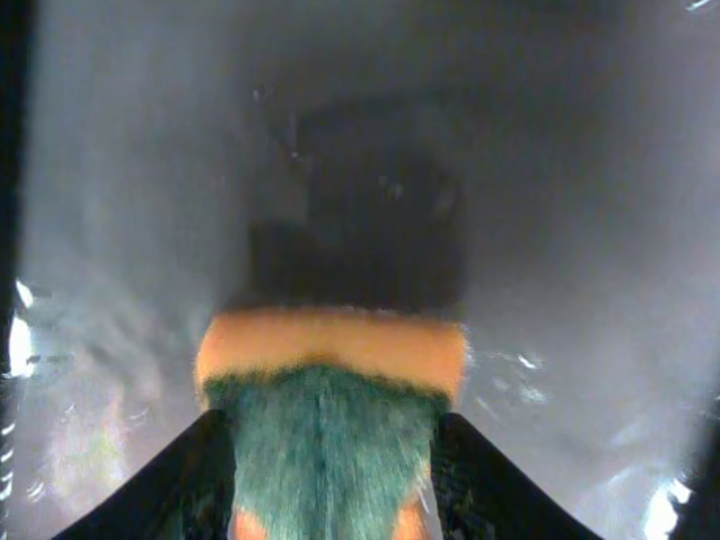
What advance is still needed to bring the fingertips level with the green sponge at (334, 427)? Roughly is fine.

around 1cm

